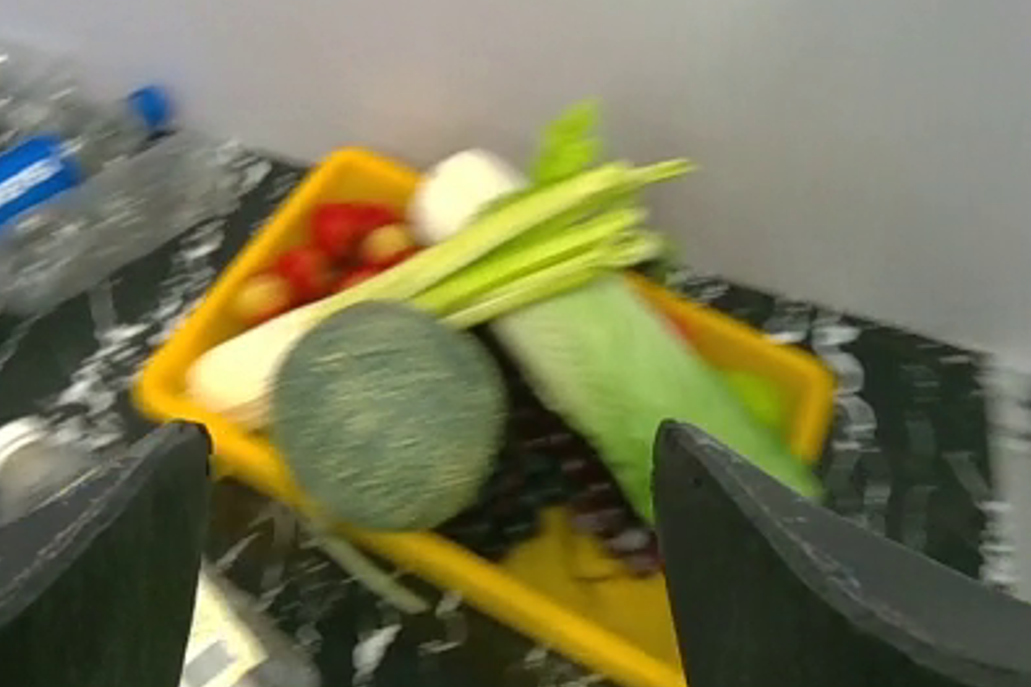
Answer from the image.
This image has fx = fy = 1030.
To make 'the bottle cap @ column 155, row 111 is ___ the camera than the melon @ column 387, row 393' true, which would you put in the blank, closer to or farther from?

farther from

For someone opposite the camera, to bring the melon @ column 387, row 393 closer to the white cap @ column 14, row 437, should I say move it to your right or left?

right

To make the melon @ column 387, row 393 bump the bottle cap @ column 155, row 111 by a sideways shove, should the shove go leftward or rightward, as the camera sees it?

leftward

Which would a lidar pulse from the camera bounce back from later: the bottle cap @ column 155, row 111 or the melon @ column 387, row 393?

the bottle cap

